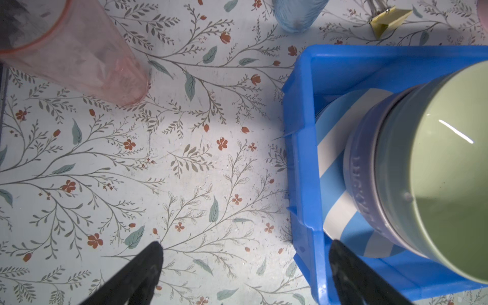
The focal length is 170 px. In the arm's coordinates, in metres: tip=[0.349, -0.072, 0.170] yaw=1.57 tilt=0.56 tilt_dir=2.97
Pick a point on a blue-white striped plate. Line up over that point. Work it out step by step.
Blue-white striped plate: at (346, 227)
Where the gripper would land: (231, 200)
Error right in the picture ≈ 0.144 m
Error up in the picture ≈ -0.028 m
Picture right, in the arm's axes = (cos(yaw), sin(yaw)) = (cos(1.57), sin(1.57)) = (0.001, 1.000)
Picture up, in the arm's axes = (-sin(yaw), cos(yaw)) = (-1.000, 0.001)
Move = error right · picture right + error up · picture up = 0.144 · (0.001, 1.000) + (-0.028) · (-1.000, 0.001) = (0.028, 0.144) m
Goal = tip + move = (0.349, -0.072) + (0.028, 0.144) = (0.377, 0.072) m
Distance to move = √(0.028² + 0.144²) = 0.147 m
Lined up before moving (within 0.02 m)? 0.147 ≥ 0.02, so no
